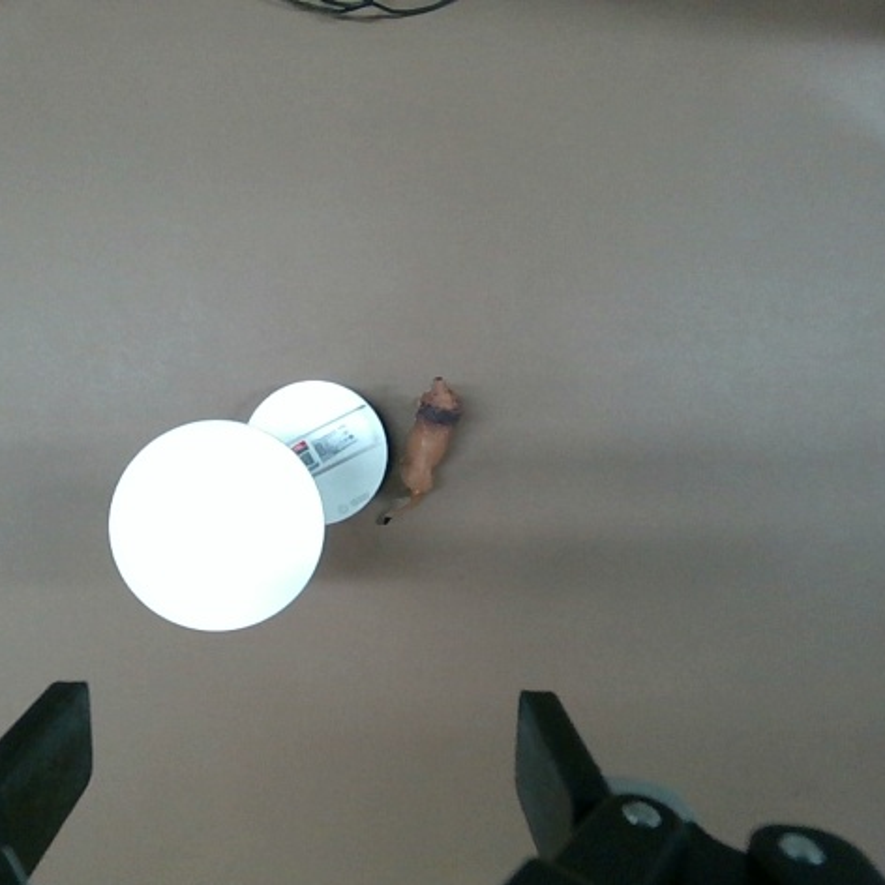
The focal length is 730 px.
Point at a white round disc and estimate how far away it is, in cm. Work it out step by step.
Location: (218, 516)
Opposite edges: (141, 451), (290, 601)
Apparent span = √((290 − 141)² + (601 − 451)²) = 211 px
Actual span ≈ 11.6 cm
Distance from the camera = focal length × actual span / apparent span = 730 × 11.6 / 211 = 40.1 cm
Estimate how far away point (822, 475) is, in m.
0.62
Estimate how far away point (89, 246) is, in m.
0.61
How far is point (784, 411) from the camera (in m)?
0.62
